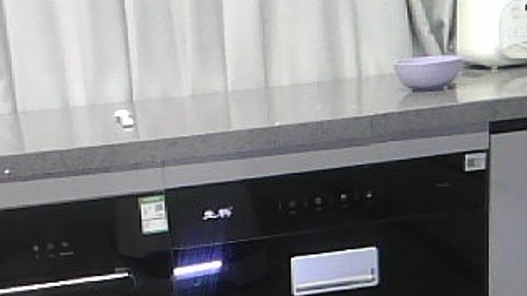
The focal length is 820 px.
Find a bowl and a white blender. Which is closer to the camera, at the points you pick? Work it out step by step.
Bowl: pixel (433, 72), depth ≈ 160.4 cm
White blender: pixel (506, 0), depth ≈ 183.1 cm
Comparison: 160.4 < 183.1
Closer to the camera: bowl
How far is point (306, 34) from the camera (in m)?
2.000
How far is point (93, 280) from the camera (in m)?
1.417
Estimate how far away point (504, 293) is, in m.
1.576
